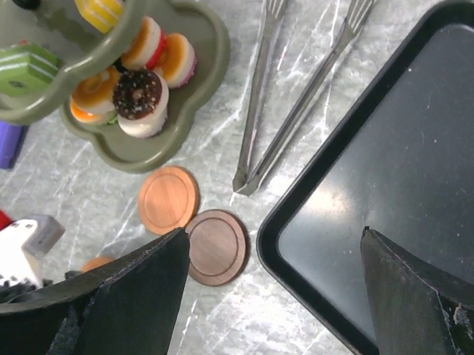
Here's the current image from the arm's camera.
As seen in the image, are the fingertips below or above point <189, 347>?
above
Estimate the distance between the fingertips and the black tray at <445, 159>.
263 mm
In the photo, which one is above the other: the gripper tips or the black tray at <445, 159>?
the black tray at <445, 159>
